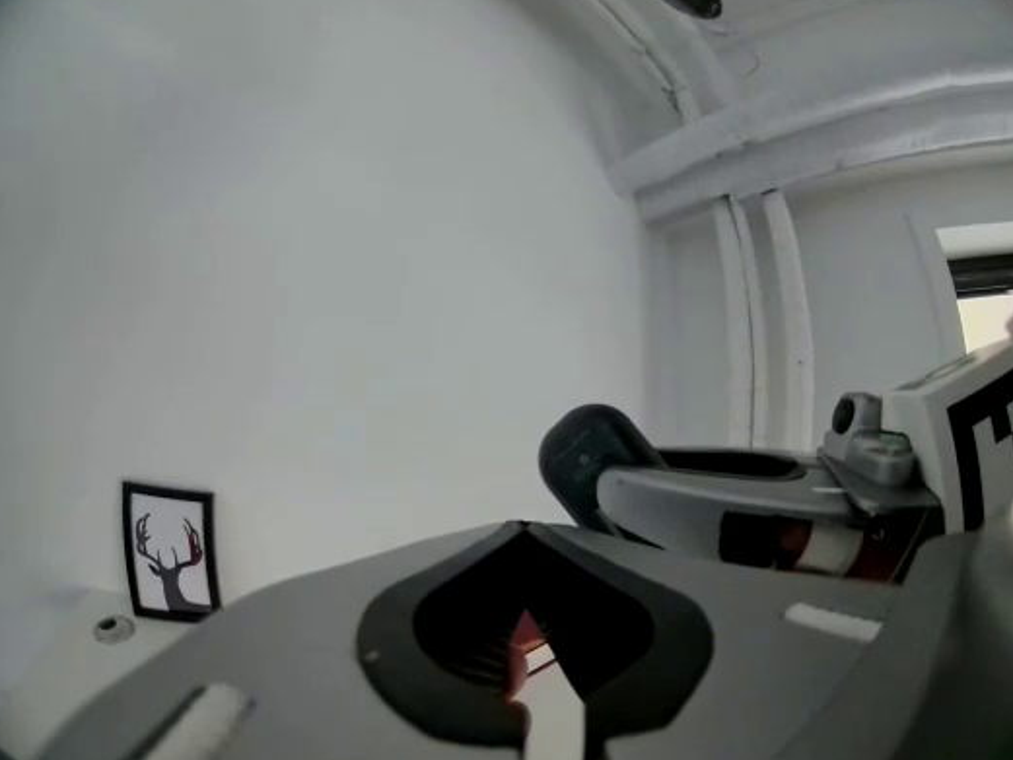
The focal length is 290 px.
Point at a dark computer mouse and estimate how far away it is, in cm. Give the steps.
Position in the image: (590, 459)
Edge pixels: (562, 507), (642, 435)
Apparent size = sqrt((642 - 562)**2 + (507 - 435)**2) = 108 px
Real size ~ 5.6 cm
Depth = focal length * real size / apparent size = 290 * 5.6 / 108 = 15.0 cm
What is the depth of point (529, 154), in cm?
73.9
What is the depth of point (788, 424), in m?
0.738
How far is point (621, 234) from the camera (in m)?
1.016
